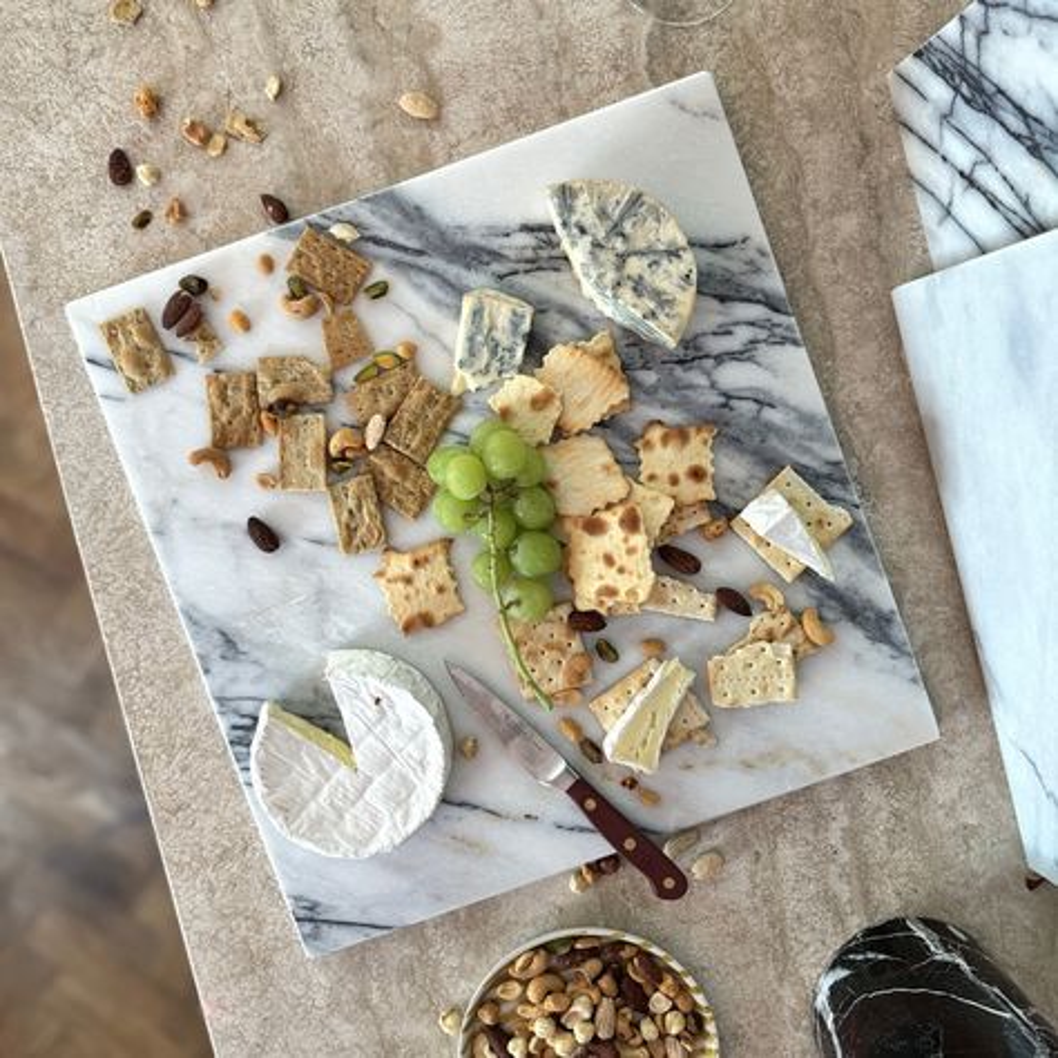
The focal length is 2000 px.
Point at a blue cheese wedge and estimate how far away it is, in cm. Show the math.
Position in the image: (628, 255)
Edge pixels: (570, 181), (684, 331)
Span in pixels = √((684 - 570)² + (331 - 181)²) = 188 px
Real span ≈ 10.6 cm
Depth = focal length · real span / span in pixels = 2000 · 10.6 / 188 = 112.8 cm
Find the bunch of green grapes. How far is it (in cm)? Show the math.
Position in the image: (501, 516)
Edge pixels: (474, 429), (539, 619)
Span in pixels = √((539 - 474)² + (619 - 429)²) = 201 px
Real span ≈ 11.3 cm
Depth = focal length · real span / span in pixels = 2000 · 11.3 / 201 = 112.4 cm
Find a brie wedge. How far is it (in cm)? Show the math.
Position in the image: (648, 719)
Edge pixels: (623, 764), (679, 661)
Span in pixels = √((679 - 623)² + (764 - 661)²) = 117 px
Real span ≈ 6.8 cm
Depth = focal length · real span / span in pixels = 2000 · 6.8 / 117 = 116.2 cm
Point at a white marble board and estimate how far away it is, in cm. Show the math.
Position in the image: (344, 603)
Edge pixels: (344, 945), (699, 74)
Span in pixels = √((699 - 344)² + (945 - 74)²) = 941 px
Real span ≈ 55.4 cm
Depth = focal length · real span / span in pixels = 2000 · 55.4 / 941 = 117.7 cm
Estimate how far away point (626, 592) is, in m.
1.153
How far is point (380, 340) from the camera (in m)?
1.172
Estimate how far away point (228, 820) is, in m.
1.216
